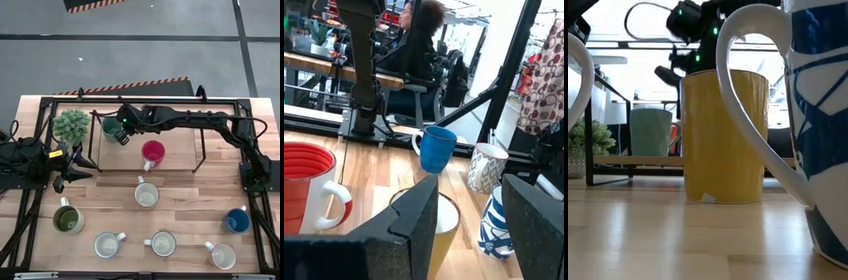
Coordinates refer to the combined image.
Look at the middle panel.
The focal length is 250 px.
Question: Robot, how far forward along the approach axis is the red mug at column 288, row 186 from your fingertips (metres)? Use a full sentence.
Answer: Ignoring sideways offset, the red mug at column 288, row 186 is ahead of the fingertips along the approach axis by 0.123 m.

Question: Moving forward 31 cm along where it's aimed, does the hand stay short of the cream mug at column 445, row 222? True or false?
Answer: false

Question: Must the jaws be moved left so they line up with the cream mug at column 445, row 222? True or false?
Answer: true

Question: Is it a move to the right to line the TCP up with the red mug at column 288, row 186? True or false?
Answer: false

